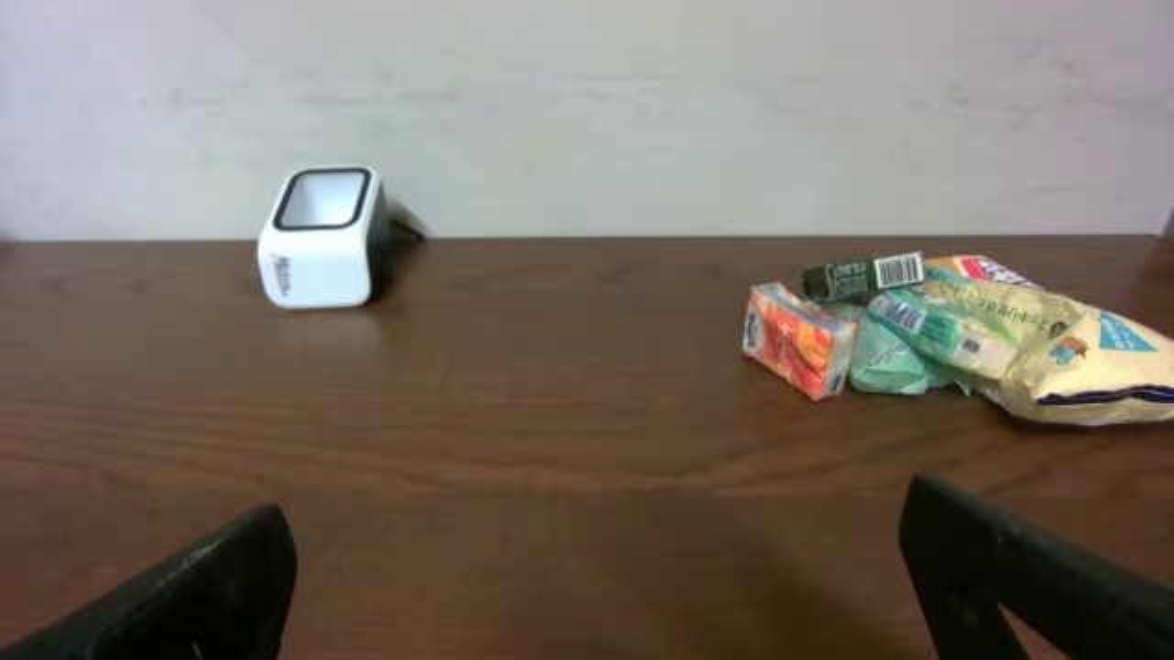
- check: width of the orange packet at (800, 343) < 2 centimetres? (Y/N)
- N.
- Work out how long the orange packet at (800, 343) is. Report lengths in cm.
- Looks like 7.3 centimetres.
- Out of the yellow bag and the pale green packet at (919, 349), which is closer in?
- The closer one is the yellow bag.
